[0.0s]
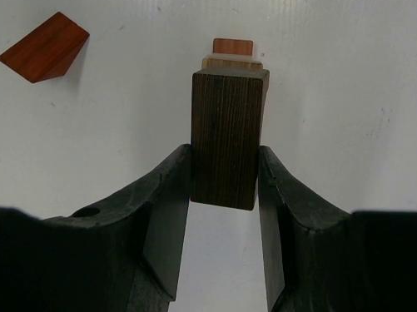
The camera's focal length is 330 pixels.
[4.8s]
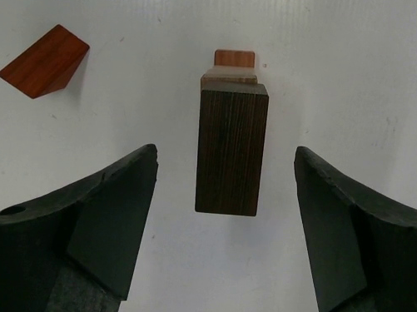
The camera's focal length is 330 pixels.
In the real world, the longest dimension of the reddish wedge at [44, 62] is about 5.9 cm.
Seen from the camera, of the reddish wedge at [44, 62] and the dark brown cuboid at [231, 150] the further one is the reddish wedge.
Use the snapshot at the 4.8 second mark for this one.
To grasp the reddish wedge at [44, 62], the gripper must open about 3.7 cm.
